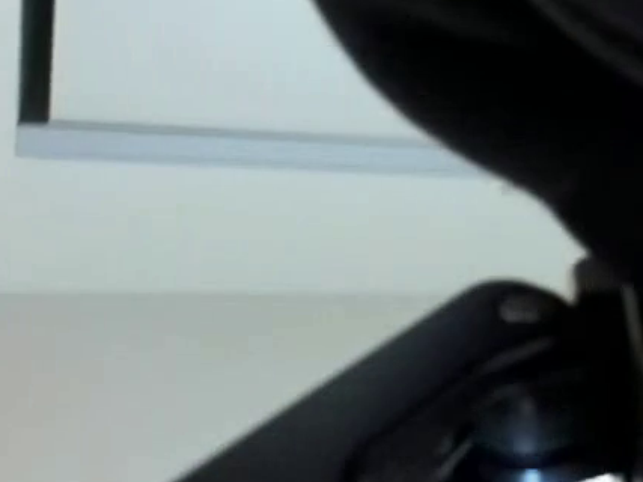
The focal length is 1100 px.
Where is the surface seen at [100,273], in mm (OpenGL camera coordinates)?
(-313, -43, -1696)

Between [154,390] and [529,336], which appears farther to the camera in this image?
[154,390]

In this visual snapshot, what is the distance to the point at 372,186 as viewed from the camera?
1.666m

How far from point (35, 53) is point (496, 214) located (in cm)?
71.0

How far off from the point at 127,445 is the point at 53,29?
0.534 m

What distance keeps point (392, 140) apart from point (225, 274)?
324 millimetres

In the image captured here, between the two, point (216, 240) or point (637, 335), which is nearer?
point (637, 335)

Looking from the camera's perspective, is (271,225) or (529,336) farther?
(271,225)

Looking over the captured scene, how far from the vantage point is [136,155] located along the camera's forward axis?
5.230ft

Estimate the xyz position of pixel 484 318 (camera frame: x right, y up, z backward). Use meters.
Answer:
(0.017, -0.008, -0.118)

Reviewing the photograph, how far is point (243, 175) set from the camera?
162.7 centimetres

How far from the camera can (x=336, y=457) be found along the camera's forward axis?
0.100 metres

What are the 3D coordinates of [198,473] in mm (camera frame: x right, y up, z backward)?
(-10, -20, -100)

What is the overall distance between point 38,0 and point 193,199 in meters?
0.349

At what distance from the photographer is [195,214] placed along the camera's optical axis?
165.4 centimetres

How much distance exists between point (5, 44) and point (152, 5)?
18.8 centimetres

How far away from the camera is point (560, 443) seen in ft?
0.403

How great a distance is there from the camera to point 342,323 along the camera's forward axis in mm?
1691

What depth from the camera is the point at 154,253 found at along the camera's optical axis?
5.524 feet

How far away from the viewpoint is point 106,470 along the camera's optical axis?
55.99 inches

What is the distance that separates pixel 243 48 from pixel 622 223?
1439 millimetres
